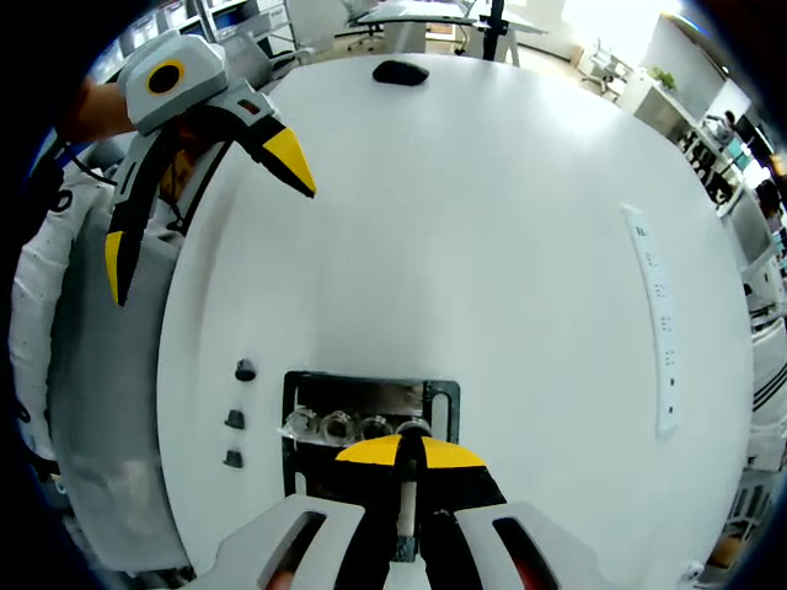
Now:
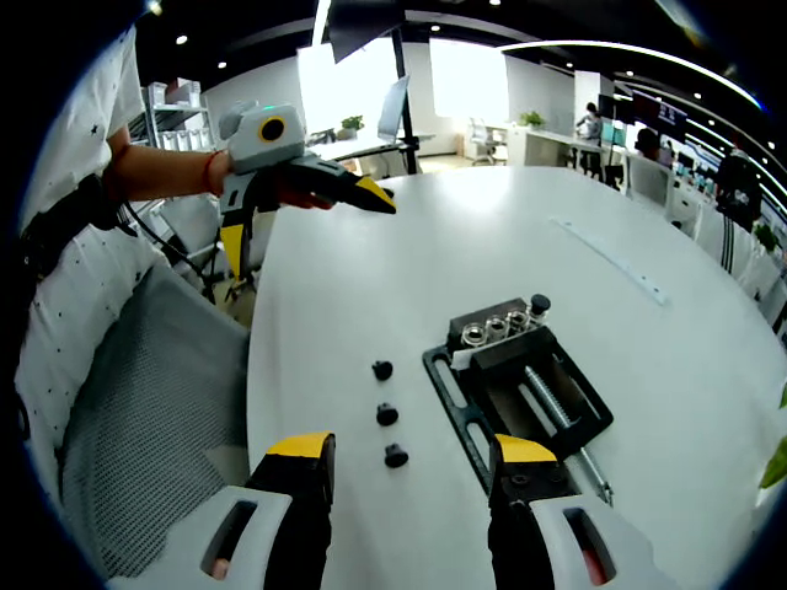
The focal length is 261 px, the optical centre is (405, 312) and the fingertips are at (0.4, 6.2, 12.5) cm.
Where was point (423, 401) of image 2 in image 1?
[270, 424]
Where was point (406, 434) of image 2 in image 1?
[248, 446]
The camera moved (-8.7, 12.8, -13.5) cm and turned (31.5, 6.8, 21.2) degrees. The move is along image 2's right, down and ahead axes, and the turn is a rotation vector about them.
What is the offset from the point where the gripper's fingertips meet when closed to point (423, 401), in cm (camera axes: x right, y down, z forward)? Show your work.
Match in image 1: (270, 424)
Lens distortion: too large to triangulate
Estimated depth ≈ 21.9 cm
Right of the camera ≈ 1.6 cm
Down from the camera ≈ 7.7 cm
From the fingertips = (right, down, depth) - fingertips = (1.6, 7.7, 21.9) - (0.4, 6.2, 12.5) = (1.2, 1.5, 9.4) cm
Between the fingers? no
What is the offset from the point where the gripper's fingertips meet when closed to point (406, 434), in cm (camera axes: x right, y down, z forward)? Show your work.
Match in image 1: (248, 446)
Lens distortion: too large to triangulate
Estimated depth ≈ 19.8 cm
Right of the camera ≈ 0.1 cm
Down from the camera ≈ 10.0 cm
From the fingertips = (right, down, depth) - fingertips = (0.1, 10.0, 19.8) - (0.4, 6.2, 12.5) = (-0.3, 3.8, 7.3) cm
Between the fingers? no
